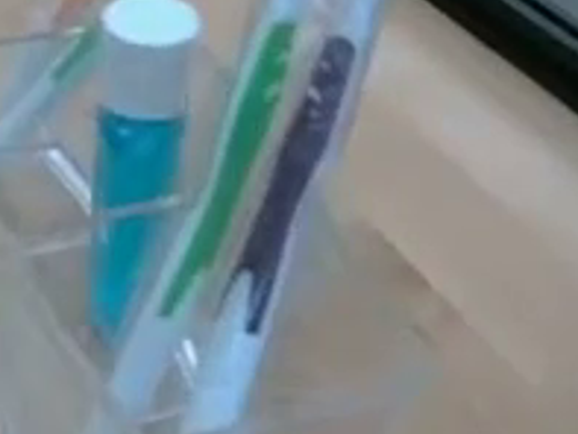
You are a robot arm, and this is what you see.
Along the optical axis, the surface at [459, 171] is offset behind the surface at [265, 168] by 17.0 cm.
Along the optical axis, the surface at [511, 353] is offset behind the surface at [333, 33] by 10.9 cm.
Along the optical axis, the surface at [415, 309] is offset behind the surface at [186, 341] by 10.7 cm.
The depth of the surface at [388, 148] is 36.2 cm.
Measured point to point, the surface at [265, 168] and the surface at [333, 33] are 2.7 cm apart.
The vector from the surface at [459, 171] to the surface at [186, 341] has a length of 18.6 cm.
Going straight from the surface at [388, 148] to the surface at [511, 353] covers 9.8 cm.
